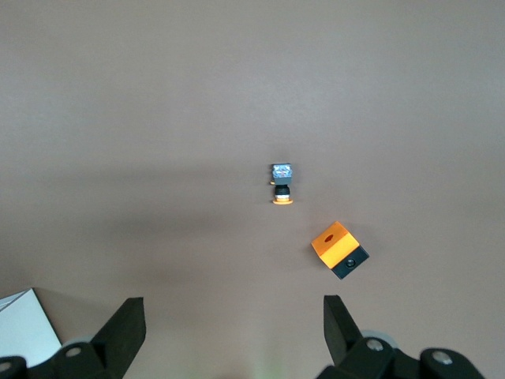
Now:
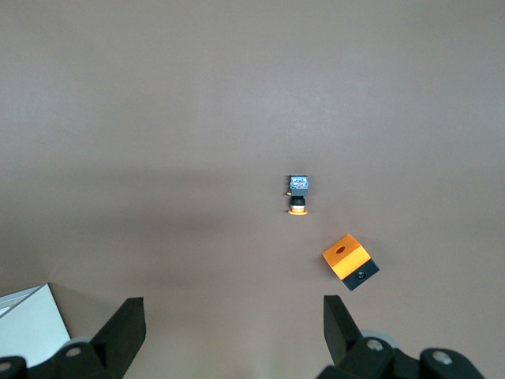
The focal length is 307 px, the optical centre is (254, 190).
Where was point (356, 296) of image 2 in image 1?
[346, 285]
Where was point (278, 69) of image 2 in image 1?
[254, 53]
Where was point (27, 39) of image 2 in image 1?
out of view
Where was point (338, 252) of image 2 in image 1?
[326, 240]
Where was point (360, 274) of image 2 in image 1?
[350, 262]
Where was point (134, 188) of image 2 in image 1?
[113, 186]
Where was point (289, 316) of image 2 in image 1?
[281, 307]
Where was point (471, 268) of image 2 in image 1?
[465, 249]
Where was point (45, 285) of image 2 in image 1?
[29, 290]
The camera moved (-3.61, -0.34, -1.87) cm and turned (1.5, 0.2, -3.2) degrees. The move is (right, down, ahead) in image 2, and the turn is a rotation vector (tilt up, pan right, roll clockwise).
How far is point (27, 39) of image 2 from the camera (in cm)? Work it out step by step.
Same point in image 1: out of view, so can't triangulate
Depth ~ 55.4 cm
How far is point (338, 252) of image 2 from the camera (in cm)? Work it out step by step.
Same point in image 1: (326, 240)
Lens distortion: small
Without the rotation = (326, 240) rotated by (-1.5, -0.2, 3.2) degrees = (322, 252)
Shift in x = 322 - 338 = -16 px
Pixels from centre = 322 - 254 = 68 px
Depth = (focal length * move right - pixels from centre * move ahead) / shift = (307 * (-3.61) - 68 * (-1.87)) / (-16) = (-1108.27 - (-127.16)) / (-16) = -981.11 / (-16) = 61.3 cm
